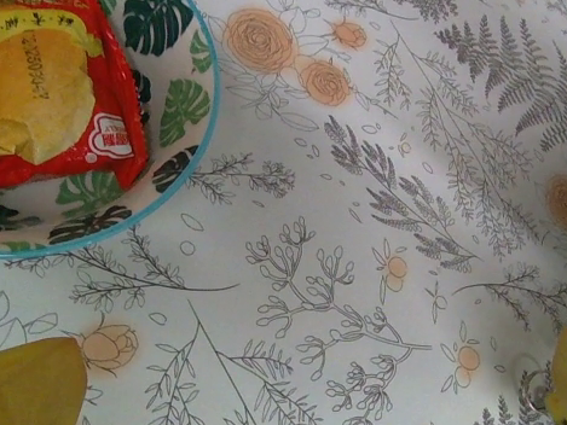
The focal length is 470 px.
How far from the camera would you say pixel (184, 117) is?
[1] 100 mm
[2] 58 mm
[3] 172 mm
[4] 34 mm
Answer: [3]
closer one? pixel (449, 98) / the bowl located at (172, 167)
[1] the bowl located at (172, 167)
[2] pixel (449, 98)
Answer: [1]
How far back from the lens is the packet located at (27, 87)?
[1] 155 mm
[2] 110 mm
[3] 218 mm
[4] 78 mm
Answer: [1]
